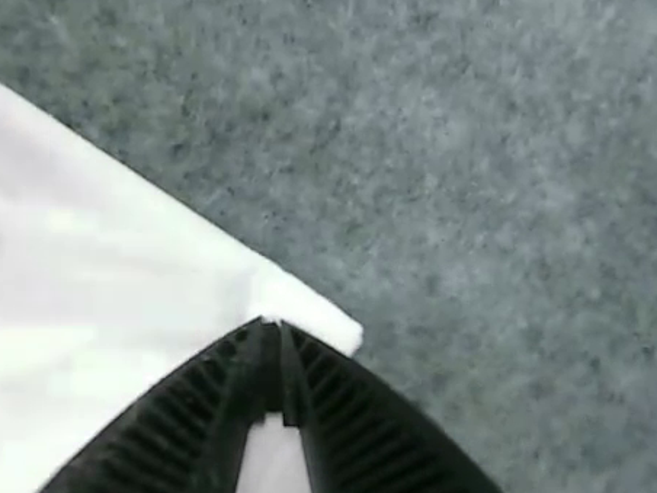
From the viewpoint of this photo, pixel 67,71 is 11.7 cm away.
From the viewpoint of this photo, pixel 653,316 is 14.5 cm away.
The front-to-back separation from pixel 90,483 back to pixel 201,60 is 3.3 cm.
